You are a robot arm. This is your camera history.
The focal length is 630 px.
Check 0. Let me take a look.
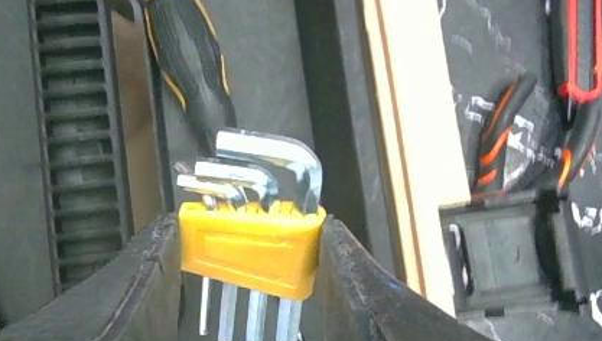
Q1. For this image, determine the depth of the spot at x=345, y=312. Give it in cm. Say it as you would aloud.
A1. ten centimetres

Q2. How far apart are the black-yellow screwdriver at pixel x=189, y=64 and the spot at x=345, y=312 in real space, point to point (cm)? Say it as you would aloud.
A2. sixteen centimetres

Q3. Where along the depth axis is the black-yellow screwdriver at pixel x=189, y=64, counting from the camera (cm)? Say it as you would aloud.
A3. twenty-three centimetres

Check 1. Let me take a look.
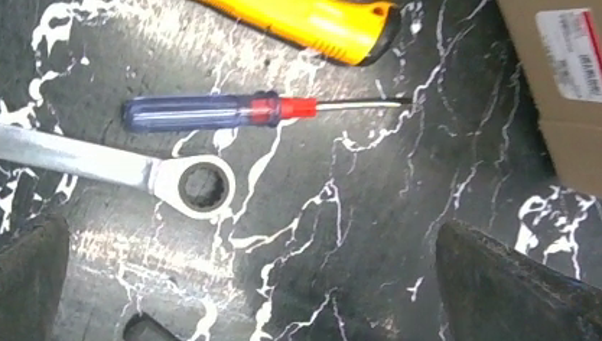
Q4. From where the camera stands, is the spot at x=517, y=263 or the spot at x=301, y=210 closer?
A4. the spot at x=517, y=263

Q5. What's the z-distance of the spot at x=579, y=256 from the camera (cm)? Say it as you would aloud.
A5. forty-five centimetres

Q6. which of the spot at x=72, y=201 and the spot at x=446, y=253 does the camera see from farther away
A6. the spot at x=72, y=201

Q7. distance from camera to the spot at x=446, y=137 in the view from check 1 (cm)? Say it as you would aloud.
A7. forty centimetres

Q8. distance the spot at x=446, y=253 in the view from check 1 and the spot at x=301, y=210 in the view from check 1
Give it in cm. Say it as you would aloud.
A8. twenty-three centimetres

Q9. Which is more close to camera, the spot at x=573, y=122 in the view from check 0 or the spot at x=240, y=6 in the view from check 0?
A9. the spot at x=240, y=6 in the view from check 0

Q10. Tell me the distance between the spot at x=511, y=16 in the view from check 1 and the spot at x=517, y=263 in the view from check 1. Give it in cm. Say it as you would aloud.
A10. thirty centimetres

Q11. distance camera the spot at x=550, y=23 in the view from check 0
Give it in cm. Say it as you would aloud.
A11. forty-one centimetres

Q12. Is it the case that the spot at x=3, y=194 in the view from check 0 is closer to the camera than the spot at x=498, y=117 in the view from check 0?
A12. yes

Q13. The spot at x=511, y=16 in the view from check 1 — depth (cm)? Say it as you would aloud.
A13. thirty-eight centimetres

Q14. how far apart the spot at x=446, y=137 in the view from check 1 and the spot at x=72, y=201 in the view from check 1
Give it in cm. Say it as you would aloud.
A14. twenty-three centimetres

